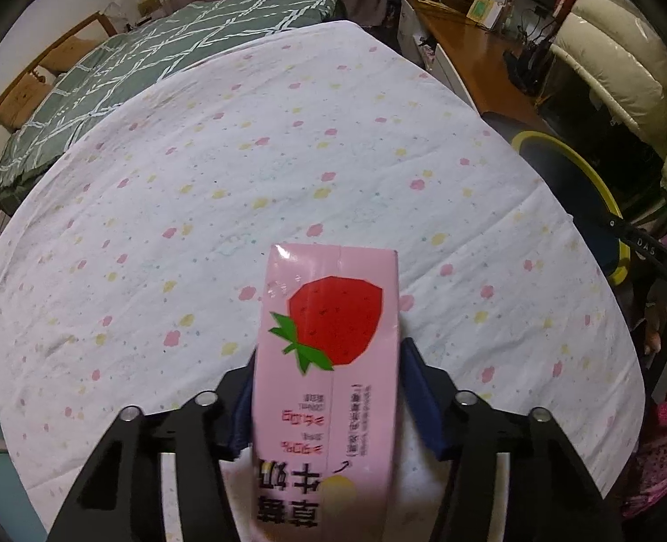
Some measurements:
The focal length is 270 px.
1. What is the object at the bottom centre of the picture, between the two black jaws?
It is a pink drink carton with a strawberry printed on it.
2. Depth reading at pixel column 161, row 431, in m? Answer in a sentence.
Pixel column 161, row 431 sits about 0.060 m away.
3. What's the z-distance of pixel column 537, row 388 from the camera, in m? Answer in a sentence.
I'd say 0.109 m.
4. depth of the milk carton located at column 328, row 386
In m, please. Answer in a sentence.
I'd say 0.081 m.
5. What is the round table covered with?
A white cloth with pink and yellow spots
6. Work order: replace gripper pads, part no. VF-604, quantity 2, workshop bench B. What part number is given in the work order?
VF-604
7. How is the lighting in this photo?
Rather dim indoor lighting
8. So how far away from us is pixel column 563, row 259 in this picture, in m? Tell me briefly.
Somewhere near 0.138 m.
